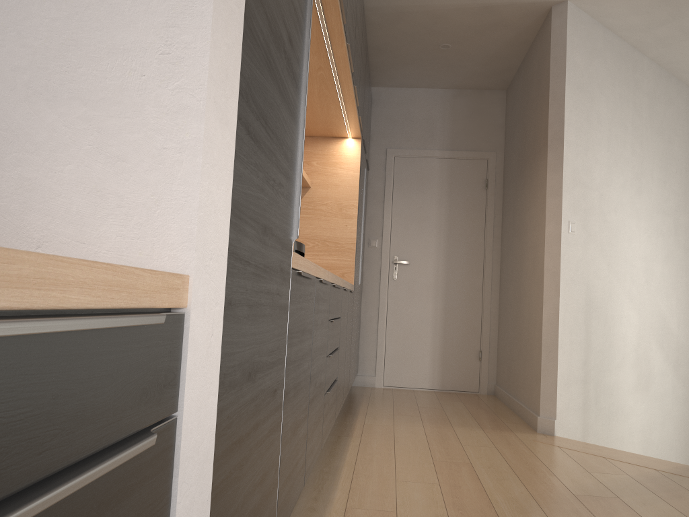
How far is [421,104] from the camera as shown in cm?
540

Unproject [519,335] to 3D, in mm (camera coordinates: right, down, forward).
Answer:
(1270, 558, 4322)

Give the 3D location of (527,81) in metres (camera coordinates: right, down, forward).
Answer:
(1.37, -1.32, 4.47)

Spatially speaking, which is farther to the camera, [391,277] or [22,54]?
[391,277]

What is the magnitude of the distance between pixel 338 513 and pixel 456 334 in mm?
3321

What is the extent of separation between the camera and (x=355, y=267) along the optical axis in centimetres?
417

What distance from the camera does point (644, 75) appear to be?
448 cm

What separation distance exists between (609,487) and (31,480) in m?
2.64

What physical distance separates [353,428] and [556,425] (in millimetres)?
1216

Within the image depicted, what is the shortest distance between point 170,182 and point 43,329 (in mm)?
378

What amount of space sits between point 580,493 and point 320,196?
248 cm

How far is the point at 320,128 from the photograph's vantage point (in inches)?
157

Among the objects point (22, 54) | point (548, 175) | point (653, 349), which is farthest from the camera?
point (653, 349)

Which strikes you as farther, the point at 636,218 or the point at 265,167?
the point at 636,218

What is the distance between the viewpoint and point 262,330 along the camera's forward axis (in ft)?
3.92

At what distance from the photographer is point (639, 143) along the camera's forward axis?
4396 millimetres

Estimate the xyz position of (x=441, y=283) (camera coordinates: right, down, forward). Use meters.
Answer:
(0.86, 0.22, 5.26)

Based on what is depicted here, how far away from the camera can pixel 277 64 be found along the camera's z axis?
1.21 m

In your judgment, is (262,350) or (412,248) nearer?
(262,350)

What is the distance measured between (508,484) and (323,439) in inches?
31.6

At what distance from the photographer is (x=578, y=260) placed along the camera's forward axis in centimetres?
378

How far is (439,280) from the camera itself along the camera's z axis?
527cm

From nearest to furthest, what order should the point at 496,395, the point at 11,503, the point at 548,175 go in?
the point at 11,503
the point at 548,175
the point at 496,395
